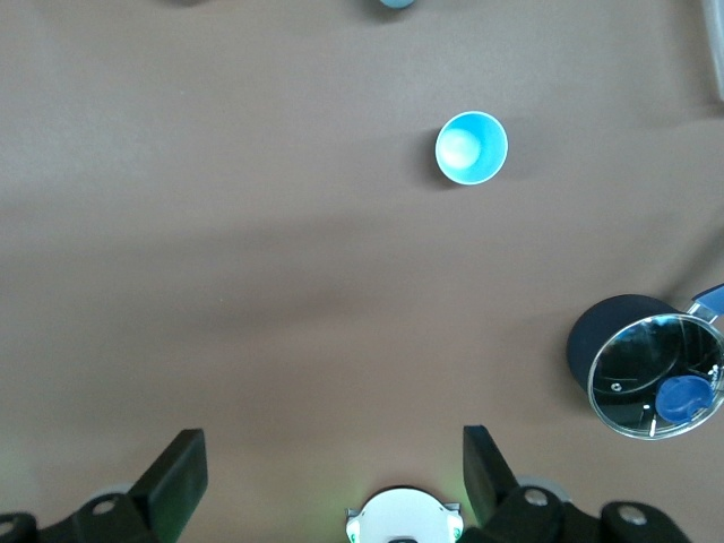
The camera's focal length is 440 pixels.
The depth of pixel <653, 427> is 57 cm.
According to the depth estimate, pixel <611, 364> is 56 cm from the camera.
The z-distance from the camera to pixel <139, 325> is 64 cm.
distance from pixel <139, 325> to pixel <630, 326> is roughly 66 cm
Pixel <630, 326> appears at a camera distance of 52 cm.
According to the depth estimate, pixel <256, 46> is 53 cm from the camera.
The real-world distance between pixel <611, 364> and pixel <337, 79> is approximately 50 cm.
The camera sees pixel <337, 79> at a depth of 53 cm.
